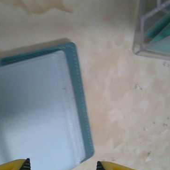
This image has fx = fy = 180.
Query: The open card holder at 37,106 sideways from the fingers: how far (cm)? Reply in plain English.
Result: The arm's lateral step to align the jaws with the open card holder at 37,106 is 1.8 cm left.
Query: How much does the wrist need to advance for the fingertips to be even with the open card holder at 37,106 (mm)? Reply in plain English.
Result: The open card holder at 37,106 lies ahead of the gripper tips, along the gripper axis, by 47 mm.
